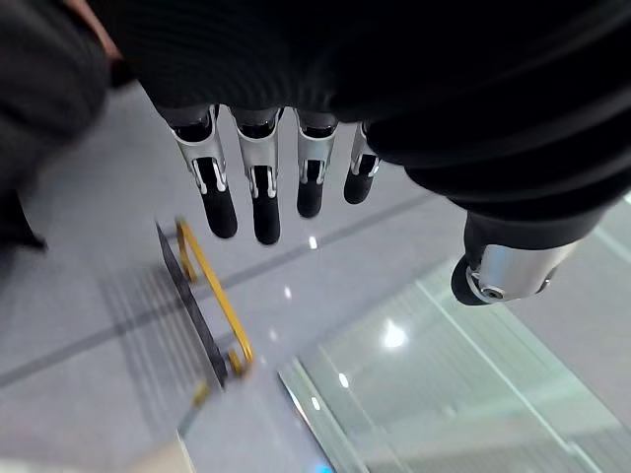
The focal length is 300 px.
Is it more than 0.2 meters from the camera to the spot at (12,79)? Yes
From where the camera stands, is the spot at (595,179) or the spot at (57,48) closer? The spot at (595,179)
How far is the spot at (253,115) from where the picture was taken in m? 0.120 meters
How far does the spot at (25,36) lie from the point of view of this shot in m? 0.328 meters
